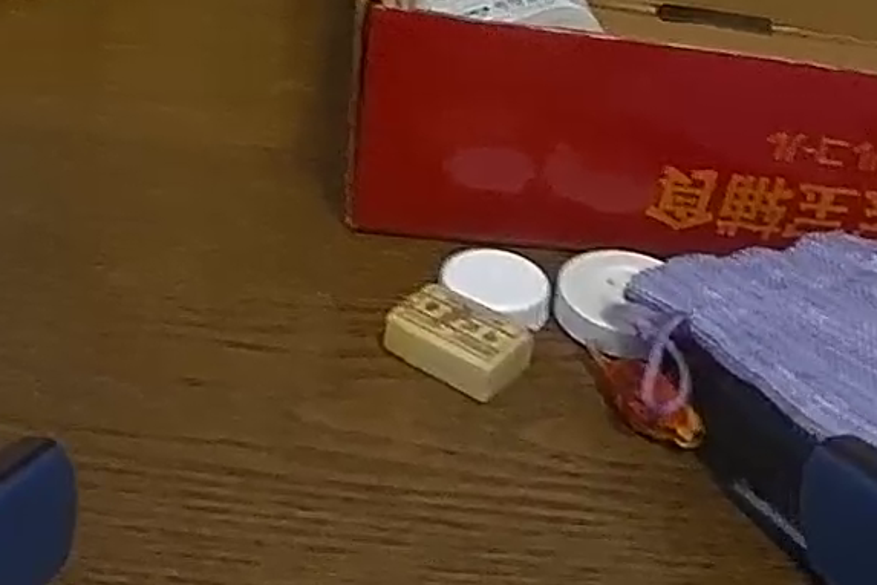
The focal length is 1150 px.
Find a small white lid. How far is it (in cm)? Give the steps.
Position in the image: (504, 287)
Edges: (445, 260), (550, 305)
Span in the image = sqrt((550 - 445)**2 + (305 - 260)**2) = 114 px
Real span ~ 3.1 cm
Distance = focal length * real span / span in the image = 1150 * 3.1 / 114 = 31.3 cm
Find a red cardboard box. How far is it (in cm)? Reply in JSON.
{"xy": [784, 78], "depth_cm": 30.3}
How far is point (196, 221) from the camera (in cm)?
32.8
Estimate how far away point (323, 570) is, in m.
0.22
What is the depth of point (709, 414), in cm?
25.7
